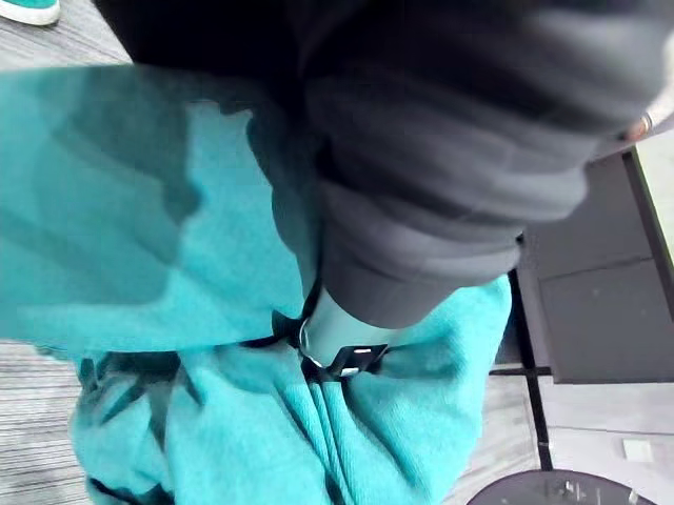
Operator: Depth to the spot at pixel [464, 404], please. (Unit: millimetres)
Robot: Roughly 94 mm
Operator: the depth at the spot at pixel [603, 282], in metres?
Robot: Roughly 1.036 m
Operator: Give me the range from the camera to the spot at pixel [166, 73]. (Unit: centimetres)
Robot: Roughly 7.7 cm
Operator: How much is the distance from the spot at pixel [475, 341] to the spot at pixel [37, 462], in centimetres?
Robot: Roughly 62.1 cm
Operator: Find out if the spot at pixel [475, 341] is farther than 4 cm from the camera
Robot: Yes
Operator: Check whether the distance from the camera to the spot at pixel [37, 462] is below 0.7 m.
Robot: Yes
